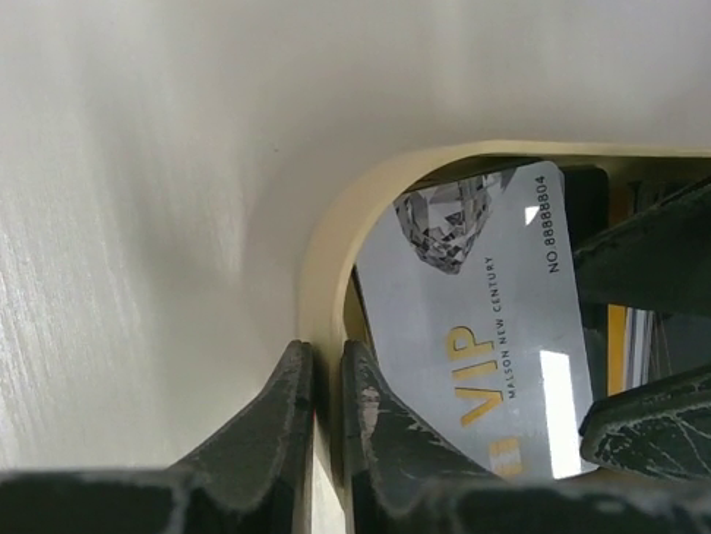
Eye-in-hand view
How far am I from the white-grey card printed VIP, measured at the fingertips in inches? Tell me briefly.
=> Looks like 1.4 inches.
